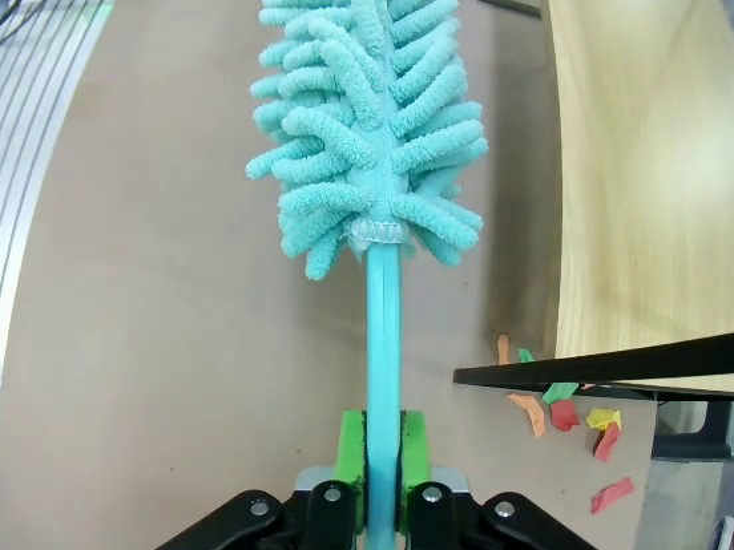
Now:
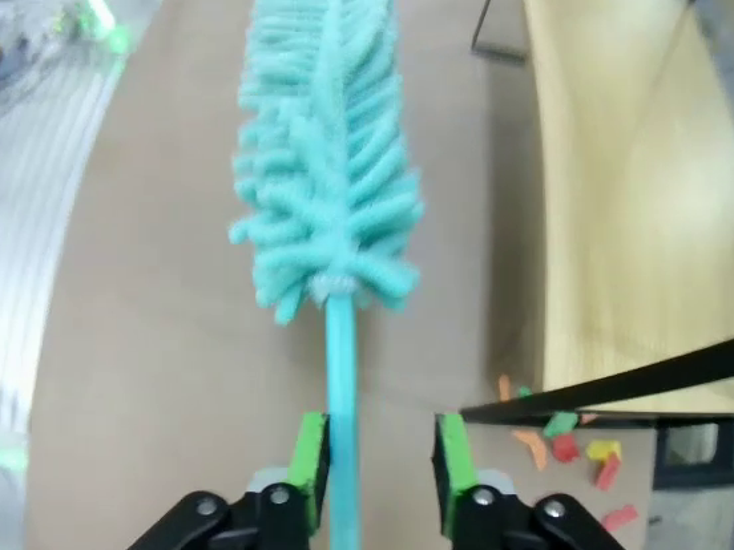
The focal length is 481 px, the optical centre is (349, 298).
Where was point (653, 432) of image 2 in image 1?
[655, 404]
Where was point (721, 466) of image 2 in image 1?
[710, 440]
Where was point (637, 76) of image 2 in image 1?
[660, 28]
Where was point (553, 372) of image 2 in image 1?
[566, 337]
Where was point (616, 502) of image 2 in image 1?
[613, 475]
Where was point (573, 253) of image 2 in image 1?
[591, 208]
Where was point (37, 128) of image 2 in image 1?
[19, 70]
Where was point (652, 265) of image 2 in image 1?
[672, 227]
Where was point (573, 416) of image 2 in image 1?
[575, 384]
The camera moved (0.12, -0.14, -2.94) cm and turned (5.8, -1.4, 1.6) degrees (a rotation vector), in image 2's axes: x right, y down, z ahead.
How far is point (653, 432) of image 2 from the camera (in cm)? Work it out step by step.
In image 1: (655, 404)
Lens distortion: too large to triangulate
Depth by eye ≈ 39.0 cm
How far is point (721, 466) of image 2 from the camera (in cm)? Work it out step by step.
In image 1: (710, 440)
Lens distortion: too large to triangulate
Depth by eye ≈ 80.8 cm
